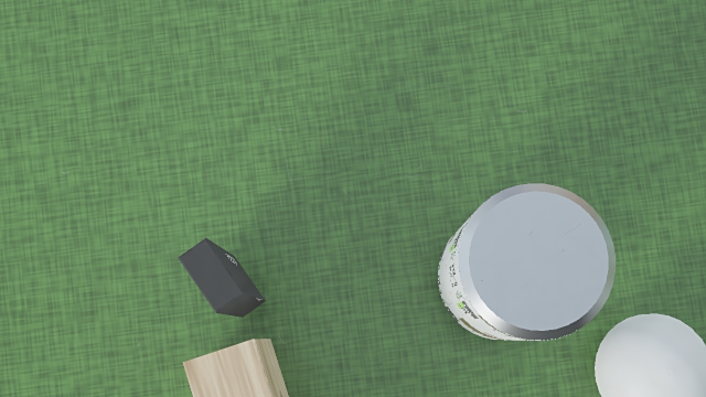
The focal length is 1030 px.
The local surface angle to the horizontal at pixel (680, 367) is 11°.
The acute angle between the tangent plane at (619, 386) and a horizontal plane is 53°.
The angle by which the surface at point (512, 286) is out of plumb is 90°.
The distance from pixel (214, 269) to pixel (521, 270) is 0.131 meters.
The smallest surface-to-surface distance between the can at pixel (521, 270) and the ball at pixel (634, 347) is 0.025 meters.
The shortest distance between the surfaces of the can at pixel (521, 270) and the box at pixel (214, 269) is 0.092 meters.
